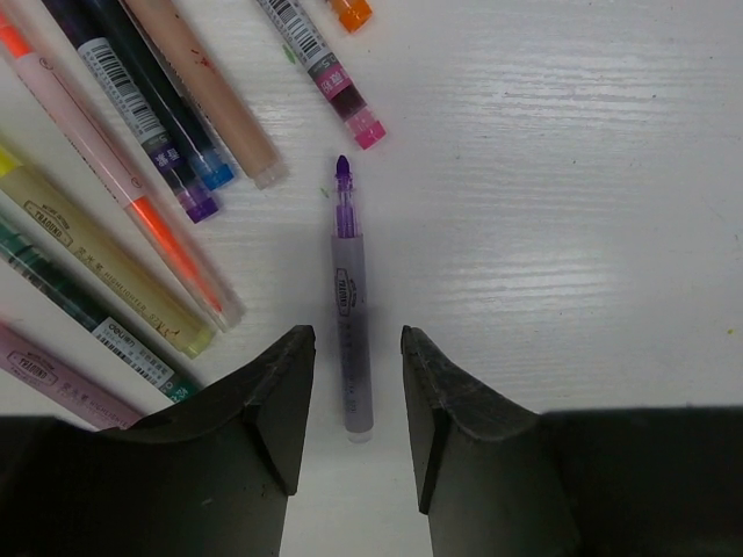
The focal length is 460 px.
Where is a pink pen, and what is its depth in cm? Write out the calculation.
Position in the image: (42, 371)
Opposite edges: (52, 399), (72, 369)
Span in pixels = √((72 - 52)² + (399 - 369)²) = 36 px
Physical span ≈ 1.2 cm
Depth = focal length · physical span / span in pixels = 460 · 1.2 / 36 = 15.3 cm
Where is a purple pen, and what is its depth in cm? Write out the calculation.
Position in the image: (350, 267)
Opposite edges: (336, 300), (365, 298)
Span in pixels = √((365 - 336)² + (300 - 298)²) = 29 px
Physical span ≈ 1.0 cm
Depth = focal length · physical span / span in pixels = 460 · 1.0 / 29 = 15.9 cm
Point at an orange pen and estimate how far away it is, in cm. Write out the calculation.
Position in the image: (107, 159)
Opposite edges: (100, 180), (128, 158)
Span in pixels = √((128 - 100)² + (180 - 158)²) = 36 px
Physical span ≈ 1.1 cm
Depth = focal length · physical span / span in pixels = 460 · 1.1 / 36 = 14.1 cm
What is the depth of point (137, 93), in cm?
13.4
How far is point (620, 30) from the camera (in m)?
0.14
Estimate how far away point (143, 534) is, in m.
0.05
